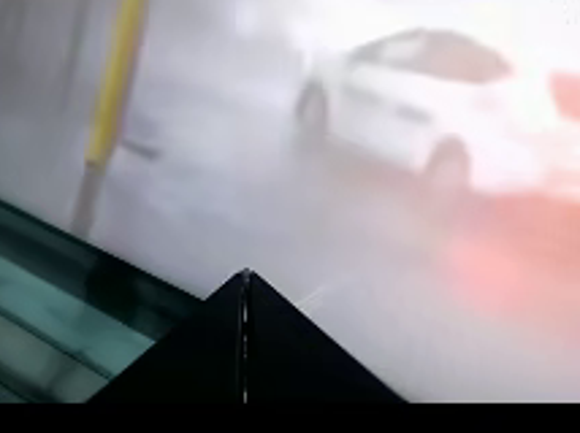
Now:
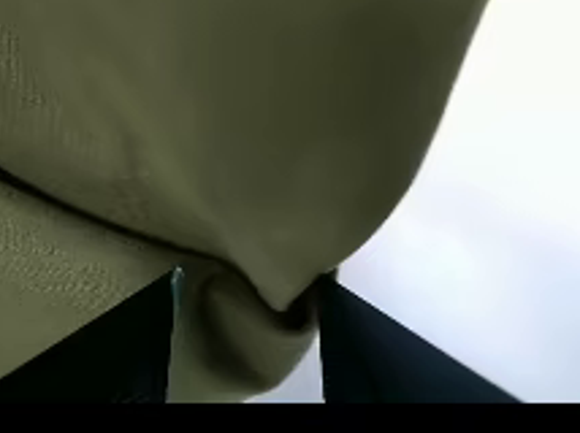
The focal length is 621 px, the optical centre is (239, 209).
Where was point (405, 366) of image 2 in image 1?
on the gripper
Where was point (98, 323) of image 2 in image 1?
on the gripper
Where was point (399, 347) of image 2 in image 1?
on the gripper
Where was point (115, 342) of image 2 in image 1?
on the gripper
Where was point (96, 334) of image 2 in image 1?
on the gripper
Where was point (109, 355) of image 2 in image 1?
on the gripper
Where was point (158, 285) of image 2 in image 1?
on the gripper
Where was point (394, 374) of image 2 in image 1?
on the gripper
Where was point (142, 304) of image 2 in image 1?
on the gripper
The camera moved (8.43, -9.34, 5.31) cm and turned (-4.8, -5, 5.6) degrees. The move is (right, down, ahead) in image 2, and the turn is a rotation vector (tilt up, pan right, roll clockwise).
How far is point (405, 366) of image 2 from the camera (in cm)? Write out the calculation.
In image 1: it moves with the camera, so can't triangulate
Depth ~ 11.2 cm
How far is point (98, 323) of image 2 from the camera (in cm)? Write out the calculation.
In image 1: it moves with the camera, so can't triangulate
Depth ~ 12.9 cm
